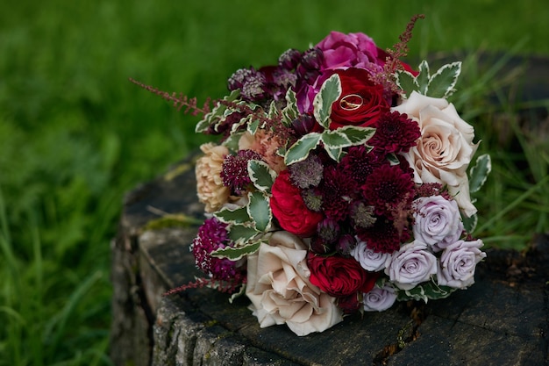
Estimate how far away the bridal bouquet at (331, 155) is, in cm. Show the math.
Edge pixels: (191, 242), (489, 171)
Physical size ≈ 28.1 cm
Size in the image = √((489 − 191)² + (242 − 171)²) = 306 px
Focal length ≈ 1090 px
Distance from the camera = focal length × physical size / size in the image = 1090 × 28.1 / 306 = 100.1 cm
